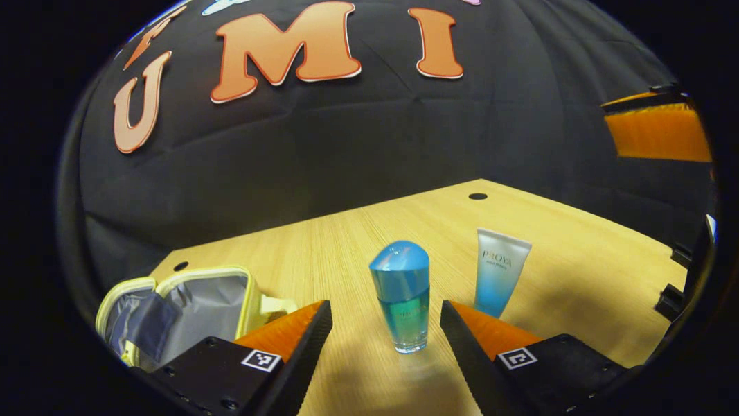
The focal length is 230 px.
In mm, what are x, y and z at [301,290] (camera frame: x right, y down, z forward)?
(-107, 144, 313)

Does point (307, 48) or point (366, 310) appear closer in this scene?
point (366, 310)

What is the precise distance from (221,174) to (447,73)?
70.2 centimetres

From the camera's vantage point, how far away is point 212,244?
55.0 cm

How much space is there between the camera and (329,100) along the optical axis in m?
0.481

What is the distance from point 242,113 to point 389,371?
62.1cm

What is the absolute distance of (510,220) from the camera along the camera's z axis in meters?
0.407

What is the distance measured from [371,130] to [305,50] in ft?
1.014

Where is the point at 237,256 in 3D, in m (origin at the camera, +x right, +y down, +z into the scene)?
(-0.318, 0.131, 0.455)

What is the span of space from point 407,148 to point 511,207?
33.0 cm

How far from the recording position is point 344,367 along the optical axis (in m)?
0.173

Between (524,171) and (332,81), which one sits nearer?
(332,81)

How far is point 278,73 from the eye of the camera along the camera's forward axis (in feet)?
1.354

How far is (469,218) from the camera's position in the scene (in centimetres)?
45.0

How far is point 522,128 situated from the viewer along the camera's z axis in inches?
22.68

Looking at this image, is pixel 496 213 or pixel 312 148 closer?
pixel 496 213

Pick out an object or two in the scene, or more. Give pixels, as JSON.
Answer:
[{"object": "blue bottle", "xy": [402, 295]}, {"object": "blue-and-white tube", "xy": [500, 271]}]

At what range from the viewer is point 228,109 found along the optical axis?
417 mm
